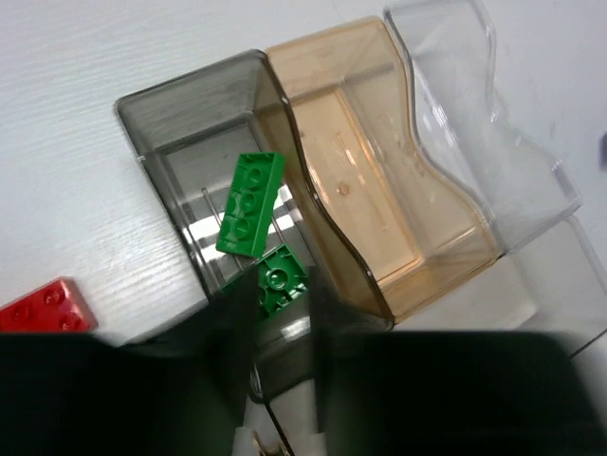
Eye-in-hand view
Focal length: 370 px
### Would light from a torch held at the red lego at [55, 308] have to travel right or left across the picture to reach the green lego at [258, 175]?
Right

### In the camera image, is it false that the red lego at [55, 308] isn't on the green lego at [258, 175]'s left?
Yes

